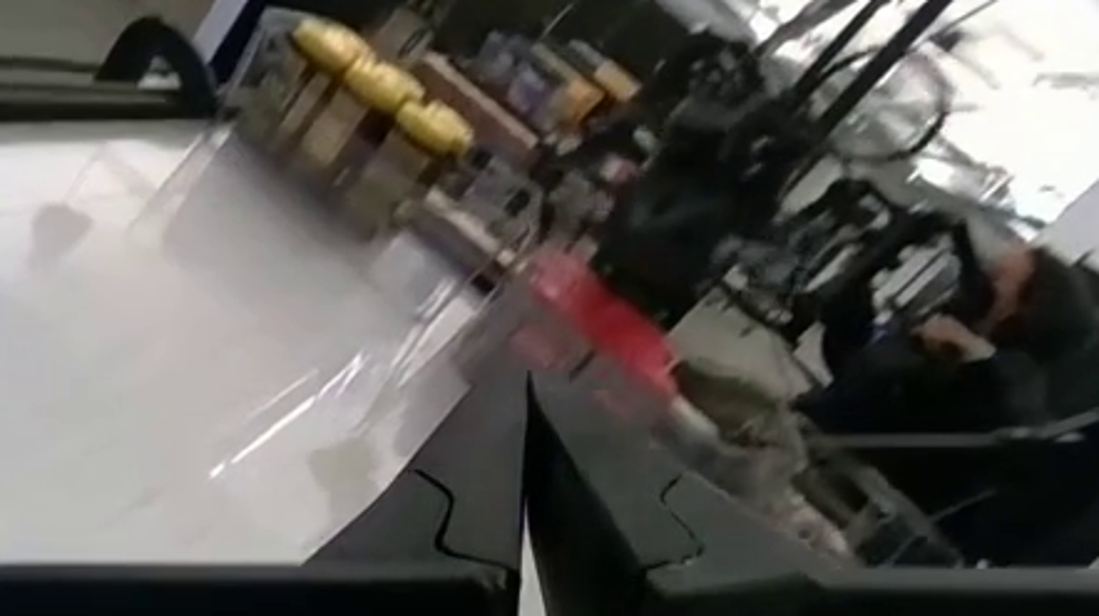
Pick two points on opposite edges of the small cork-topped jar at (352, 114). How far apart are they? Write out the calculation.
Actual span ~ 4.9 cm
Endpoints: (333, 98), (382, 140)
Span in pixels = sqrt((382 - 333)**2 + (140 - 98)**2) = 65 px
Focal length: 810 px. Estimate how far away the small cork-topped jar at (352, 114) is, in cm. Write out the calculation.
Distance = focal length * actual span / span in pixels = 810 * 4.9 / 65 = 61.1 cm
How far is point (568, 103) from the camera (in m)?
2.146
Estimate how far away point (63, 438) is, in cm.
30.7
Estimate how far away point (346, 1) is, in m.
3.318
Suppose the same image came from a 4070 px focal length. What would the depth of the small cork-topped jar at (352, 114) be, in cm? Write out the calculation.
Distance = focal length * actual span / span in pixels = 4070 * 4.9 / 65 = 306.8 cm
